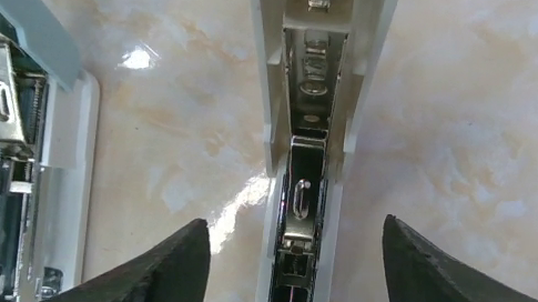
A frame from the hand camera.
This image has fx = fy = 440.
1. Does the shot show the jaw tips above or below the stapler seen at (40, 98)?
below
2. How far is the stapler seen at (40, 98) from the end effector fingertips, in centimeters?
10.5cm
